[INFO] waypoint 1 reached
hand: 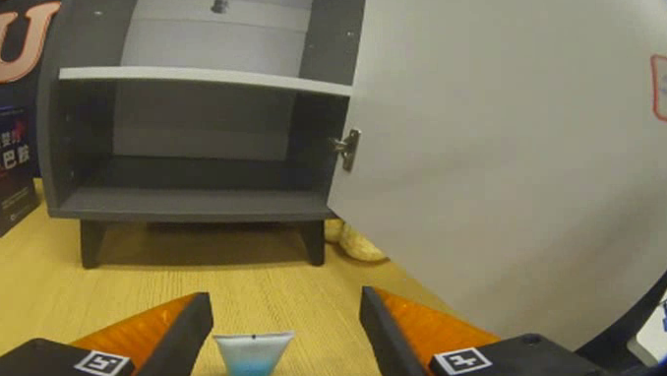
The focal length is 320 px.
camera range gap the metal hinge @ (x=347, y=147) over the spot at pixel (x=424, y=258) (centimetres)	15
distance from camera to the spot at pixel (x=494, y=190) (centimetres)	26
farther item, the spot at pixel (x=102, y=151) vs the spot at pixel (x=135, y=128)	spot at pixel (x=135, y=128)
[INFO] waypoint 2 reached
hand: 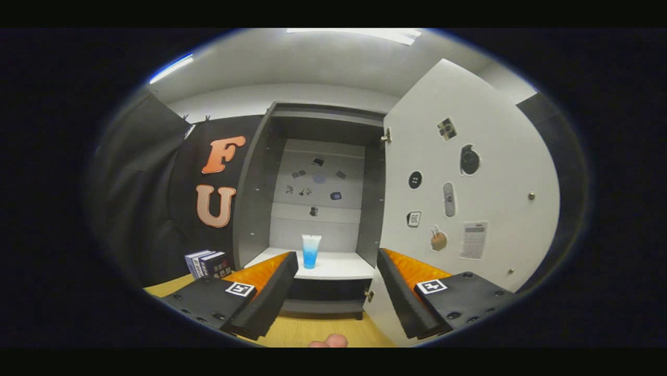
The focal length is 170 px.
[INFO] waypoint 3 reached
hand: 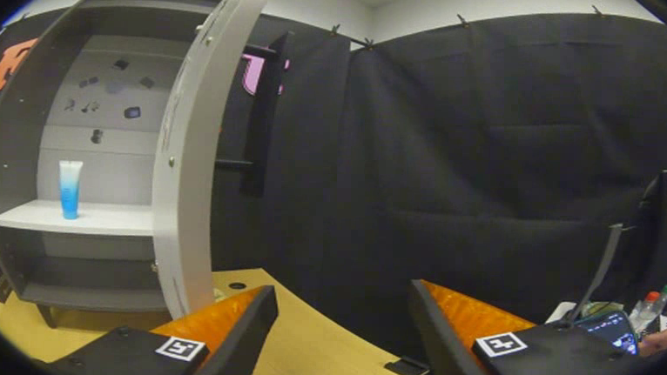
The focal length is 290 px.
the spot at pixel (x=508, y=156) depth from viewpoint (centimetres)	89
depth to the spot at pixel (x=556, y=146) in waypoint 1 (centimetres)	20
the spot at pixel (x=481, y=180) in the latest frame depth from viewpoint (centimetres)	97
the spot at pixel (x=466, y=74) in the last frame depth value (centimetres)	100
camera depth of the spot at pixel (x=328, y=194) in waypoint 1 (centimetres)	54
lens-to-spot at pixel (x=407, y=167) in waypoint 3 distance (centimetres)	115
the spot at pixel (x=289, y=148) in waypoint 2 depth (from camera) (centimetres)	86
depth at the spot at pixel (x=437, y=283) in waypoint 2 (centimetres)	7
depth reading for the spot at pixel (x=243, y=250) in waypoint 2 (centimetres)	41
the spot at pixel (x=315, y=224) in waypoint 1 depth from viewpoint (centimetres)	53
